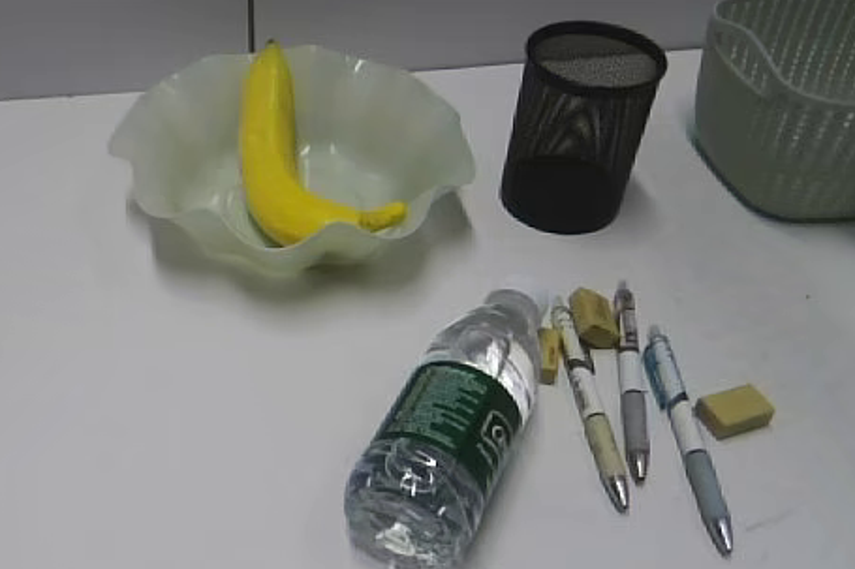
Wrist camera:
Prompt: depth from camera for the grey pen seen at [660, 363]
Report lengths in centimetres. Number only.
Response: 49.4

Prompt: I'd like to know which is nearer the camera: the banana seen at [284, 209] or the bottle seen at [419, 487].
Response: bottle

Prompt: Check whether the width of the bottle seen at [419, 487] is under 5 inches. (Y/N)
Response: Y

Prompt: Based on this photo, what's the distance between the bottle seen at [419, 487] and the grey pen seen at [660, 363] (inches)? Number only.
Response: 7.5

